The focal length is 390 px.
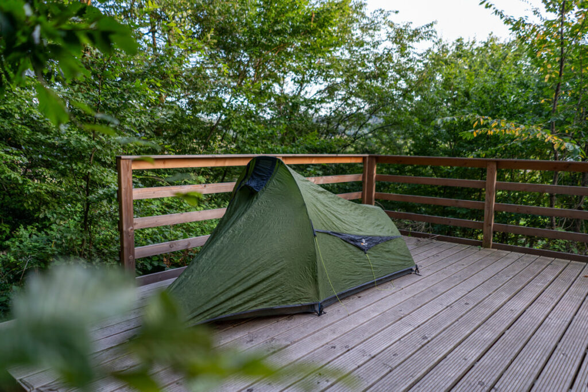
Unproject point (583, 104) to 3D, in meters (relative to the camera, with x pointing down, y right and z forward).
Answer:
(-1.11, 3.49, 4.68)

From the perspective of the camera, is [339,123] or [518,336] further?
[339,123]

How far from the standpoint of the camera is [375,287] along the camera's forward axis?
290 cm

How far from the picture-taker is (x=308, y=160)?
413 centimetres

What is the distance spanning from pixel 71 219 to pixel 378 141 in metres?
5.80

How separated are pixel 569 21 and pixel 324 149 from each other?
397 centimetres

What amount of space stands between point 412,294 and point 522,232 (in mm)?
2031

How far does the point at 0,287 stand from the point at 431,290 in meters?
3.43

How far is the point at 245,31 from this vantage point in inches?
289

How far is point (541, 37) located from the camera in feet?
15.1

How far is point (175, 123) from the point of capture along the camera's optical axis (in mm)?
6020

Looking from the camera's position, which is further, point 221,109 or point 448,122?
point 221,109

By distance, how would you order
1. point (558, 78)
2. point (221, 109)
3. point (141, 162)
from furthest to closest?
1. point (221, 109)
2. point (558, 78)
3. point (141, 162)

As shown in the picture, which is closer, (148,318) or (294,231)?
(148,318)

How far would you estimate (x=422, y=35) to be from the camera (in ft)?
27.7

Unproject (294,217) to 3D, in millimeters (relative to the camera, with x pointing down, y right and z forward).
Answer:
(144, 6, 2561)

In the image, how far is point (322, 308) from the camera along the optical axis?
243 cm

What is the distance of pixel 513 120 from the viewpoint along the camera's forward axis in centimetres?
544

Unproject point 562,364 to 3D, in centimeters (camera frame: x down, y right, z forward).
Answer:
(82, 131, 189)

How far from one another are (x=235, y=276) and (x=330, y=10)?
21.6 ft

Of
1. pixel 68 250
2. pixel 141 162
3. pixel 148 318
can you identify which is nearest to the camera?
pixel 148 318

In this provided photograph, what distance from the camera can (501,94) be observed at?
5.85 meters

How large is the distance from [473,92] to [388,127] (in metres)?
1.91
